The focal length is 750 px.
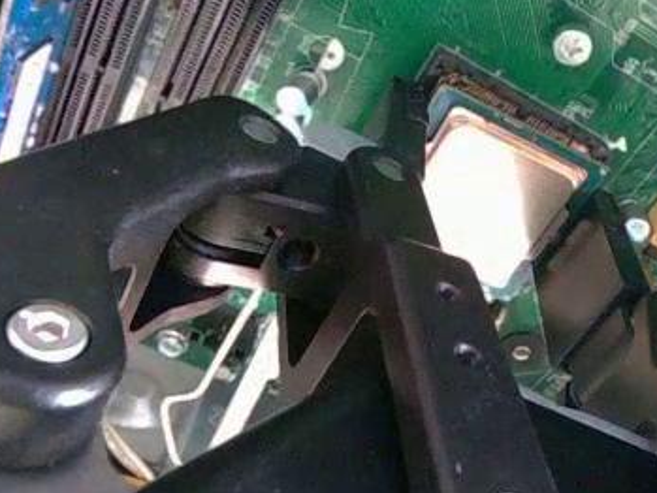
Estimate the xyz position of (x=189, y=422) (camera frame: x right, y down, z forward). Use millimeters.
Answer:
(-33, 42, 186)

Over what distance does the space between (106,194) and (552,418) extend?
5.8cm

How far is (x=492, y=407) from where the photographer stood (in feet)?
0.248

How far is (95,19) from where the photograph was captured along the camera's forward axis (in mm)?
143

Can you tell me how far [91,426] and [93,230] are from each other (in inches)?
0.84

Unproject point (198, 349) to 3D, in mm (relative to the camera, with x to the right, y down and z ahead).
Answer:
(-32, 26, 195)

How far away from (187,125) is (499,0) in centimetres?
6.5

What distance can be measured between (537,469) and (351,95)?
3.74 inches

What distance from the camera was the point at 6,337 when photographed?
0.067m

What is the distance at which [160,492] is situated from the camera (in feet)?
0.210

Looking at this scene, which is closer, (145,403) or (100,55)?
(100,55)

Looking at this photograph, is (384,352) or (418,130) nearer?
(384,352)

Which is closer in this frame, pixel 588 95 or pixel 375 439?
pixel 375 439

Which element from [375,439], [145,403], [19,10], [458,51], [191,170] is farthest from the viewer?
[145,403]

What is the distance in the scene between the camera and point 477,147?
0.456 feet

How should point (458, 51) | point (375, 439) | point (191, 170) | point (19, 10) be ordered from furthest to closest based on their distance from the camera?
point (458, 51)
point (19, 10)
point (191, 170)
point (375, 439)

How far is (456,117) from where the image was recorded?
0.446 feet

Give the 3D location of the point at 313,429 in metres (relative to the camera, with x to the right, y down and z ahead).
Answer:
(-0.001, 0.018, 0.073)

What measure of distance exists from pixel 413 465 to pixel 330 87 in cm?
9.4

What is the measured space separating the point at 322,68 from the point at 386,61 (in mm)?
13

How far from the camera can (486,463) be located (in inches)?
2.72

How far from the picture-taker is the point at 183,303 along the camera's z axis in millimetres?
108

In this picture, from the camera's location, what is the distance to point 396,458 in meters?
0.074
